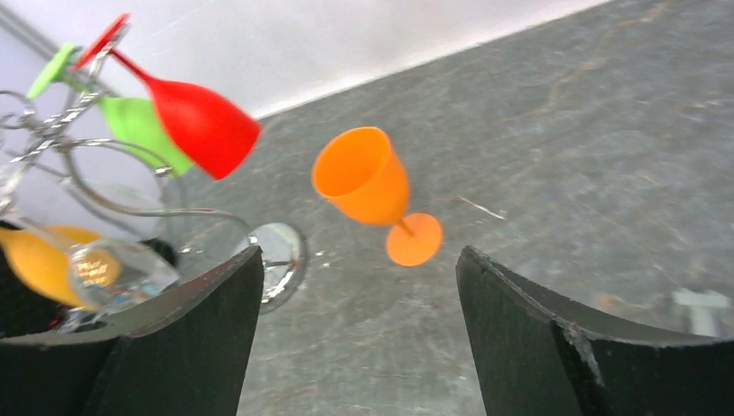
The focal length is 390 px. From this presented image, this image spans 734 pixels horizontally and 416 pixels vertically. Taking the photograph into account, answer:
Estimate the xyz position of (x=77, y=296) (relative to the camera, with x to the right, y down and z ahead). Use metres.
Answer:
(-0.285, 0.087, 0.375)

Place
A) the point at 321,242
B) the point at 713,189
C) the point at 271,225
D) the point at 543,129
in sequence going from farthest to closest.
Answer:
the point at 271,225
the point at 321,242
the point at 543,129
the point at 713,189

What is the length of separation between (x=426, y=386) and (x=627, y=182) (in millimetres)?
297

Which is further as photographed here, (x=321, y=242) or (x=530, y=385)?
(x=321, y=242)

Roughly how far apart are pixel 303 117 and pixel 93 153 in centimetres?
48.8

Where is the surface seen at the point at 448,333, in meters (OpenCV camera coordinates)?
(0.086, 0.133, 0.408)

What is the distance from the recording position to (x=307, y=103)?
0.786 m

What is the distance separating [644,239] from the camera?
0.367 metres

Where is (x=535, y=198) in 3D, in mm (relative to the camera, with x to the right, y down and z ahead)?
(192, -11, 442)

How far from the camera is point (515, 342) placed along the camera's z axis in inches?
3.64

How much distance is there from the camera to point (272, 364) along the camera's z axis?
1.620 ft

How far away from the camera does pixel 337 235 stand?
21.97 inches

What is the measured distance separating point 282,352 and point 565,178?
40.3cm

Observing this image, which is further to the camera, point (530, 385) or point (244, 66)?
point (244, 66)

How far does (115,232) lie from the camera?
0.858m

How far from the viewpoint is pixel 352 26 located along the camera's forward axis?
0.670 m

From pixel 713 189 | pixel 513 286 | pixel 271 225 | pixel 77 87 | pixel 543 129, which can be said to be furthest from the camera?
pixel 271 225

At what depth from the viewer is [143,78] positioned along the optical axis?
1.270 feet

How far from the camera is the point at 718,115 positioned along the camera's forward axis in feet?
1.298

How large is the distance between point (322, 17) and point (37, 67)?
0.600 m

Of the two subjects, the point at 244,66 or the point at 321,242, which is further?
the point at 244,66

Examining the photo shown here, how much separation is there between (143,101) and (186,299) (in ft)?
1.526

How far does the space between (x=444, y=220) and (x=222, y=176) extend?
0.883ft
